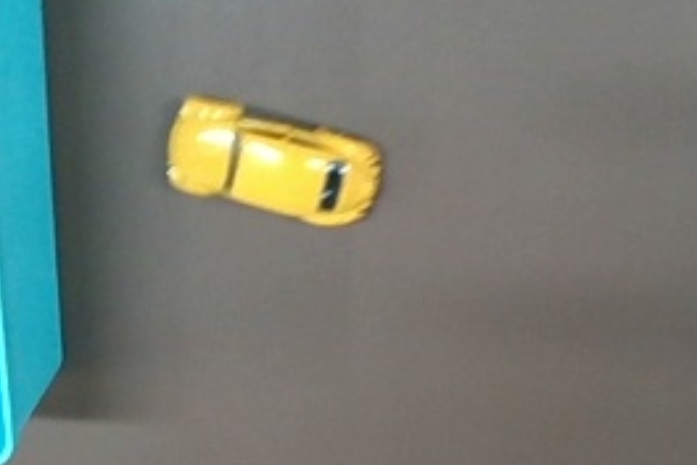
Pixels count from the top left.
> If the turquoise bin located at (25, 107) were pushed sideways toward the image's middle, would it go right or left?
right
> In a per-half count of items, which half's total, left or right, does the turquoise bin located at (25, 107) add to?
left
